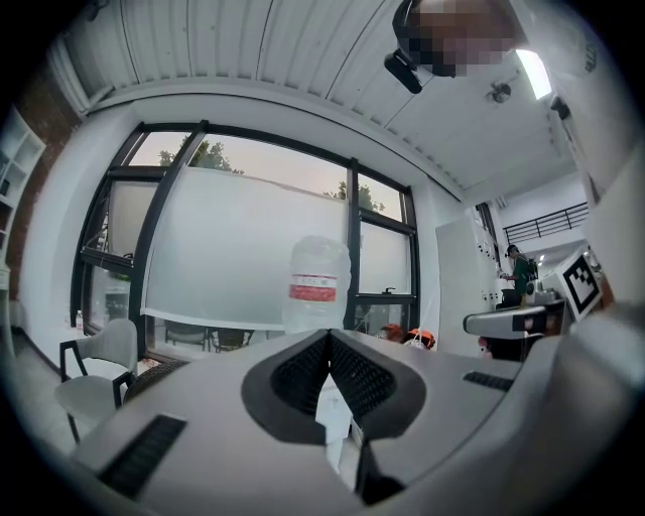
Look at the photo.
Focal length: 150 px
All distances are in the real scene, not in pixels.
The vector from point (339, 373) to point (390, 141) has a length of one hundred ninety-seven centimetres.
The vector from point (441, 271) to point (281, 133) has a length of two hundred twenty centimetres.
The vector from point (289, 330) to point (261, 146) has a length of one hundred sixty-nine centimetres.
